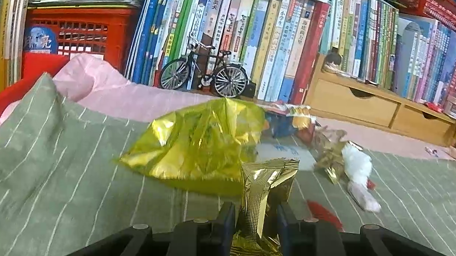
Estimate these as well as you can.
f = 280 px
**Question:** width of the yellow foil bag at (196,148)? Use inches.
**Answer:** 4.6 inches

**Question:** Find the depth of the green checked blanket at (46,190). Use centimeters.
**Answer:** 17.9 centimeters

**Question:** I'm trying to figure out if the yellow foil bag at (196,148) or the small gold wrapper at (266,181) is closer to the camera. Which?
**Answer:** The small gold wrapper

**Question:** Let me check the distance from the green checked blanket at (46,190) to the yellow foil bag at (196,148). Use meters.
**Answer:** 0.147 meters

